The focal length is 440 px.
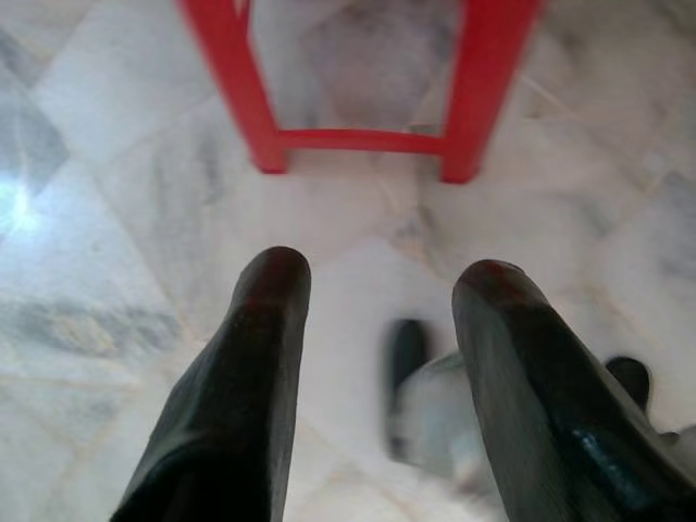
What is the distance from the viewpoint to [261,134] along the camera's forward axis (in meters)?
0.53

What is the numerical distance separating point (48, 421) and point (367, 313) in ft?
1.65

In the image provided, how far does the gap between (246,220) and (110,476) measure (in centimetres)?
42.7

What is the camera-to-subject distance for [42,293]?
0.67 meters

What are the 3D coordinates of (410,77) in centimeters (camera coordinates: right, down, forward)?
(9.0, -27.0, 66.3)

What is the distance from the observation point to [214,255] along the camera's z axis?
657mm

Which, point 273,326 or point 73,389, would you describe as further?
point 73,389

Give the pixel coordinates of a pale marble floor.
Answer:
(121, 219)

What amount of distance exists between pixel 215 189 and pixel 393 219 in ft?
0.89

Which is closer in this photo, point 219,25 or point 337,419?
point 219,25

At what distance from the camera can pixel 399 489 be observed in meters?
0.61

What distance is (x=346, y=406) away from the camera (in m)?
0.62

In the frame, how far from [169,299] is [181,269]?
4.8 centimetres

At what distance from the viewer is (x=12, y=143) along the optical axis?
0.70 metres

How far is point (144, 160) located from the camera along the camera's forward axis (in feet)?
2.23

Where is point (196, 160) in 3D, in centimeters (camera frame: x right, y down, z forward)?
(-23.6, -14.7, 67.3)

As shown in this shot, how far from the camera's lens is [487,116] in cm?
46.7

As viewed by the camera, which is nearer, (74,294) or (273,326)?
(273,326)
